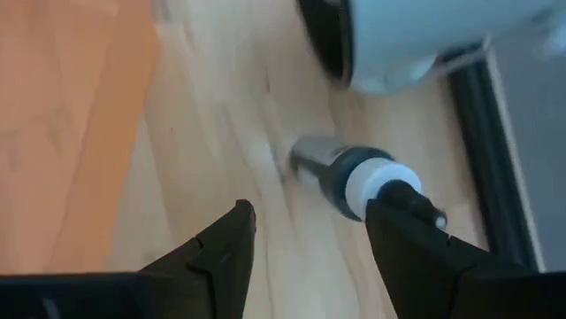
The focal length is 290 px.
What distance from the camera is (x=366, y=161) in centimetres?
11.7

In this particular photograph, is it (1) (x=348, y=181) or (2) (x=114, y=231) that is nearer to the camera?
(1) (x=348, y=181)

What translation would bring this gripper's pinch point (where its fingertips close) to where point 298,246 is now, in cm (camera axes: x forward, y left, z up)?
(9.0, 0.1, -3.9)

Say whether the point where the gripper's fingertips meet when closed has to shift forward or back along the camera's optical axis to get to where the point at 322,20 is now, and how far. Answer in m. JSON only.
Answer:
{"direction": "forward", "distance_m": 0.037}

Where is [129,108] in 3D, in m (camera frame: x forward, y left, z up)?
(0.186, 0.101, 0.035)

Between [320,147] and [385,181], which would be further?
[320,147]

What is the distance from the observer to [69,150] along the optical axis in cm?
18.0

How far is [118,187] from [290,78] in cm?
13.5

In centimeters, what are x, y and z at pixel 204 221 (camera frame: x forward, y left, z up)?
(19.1, 5.3, -3.9)

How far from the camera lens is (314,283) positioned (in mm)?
200

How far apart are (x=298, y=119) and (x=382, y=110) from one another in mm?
63

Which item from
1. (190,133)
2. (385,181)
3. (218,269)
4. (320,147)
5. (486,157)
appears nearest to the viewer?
(218,269)

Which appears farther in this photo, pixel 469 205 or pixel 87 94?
pixel 469 205

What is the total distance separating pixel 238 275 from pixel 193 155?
12.6 cm

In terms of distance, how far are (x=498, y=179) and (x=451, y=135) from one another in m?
0.046

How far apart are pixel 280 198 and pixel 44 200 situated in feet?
0.488

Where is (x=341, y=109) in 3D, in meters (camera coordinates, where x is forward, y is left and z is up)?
(0.206, -0.041, 0.038)

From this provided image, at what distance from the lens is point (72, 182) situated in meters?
0.180

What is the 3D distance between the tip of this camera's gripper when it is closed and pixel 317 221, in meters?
0.096

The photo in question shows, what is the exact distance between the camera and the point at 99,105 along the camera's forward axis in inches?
7.23

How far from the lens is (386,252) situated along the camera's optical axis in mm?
89

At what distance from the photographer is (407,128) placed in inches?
8.38

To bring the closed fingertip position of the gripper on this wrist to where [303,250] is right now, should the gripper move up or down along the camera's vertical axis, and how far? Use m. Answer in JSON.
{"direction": "down", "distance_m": 0.042}

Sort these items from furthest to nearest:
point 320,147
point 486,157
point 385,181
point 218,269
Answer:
point 486,157 → point 320,147 → point 385,181 → point 218,269

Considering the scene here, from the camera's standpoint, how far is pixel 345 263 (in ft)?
0.668

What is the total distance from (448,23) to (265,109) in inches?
4.77

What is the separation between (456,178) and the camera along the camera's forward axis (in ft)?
0.713
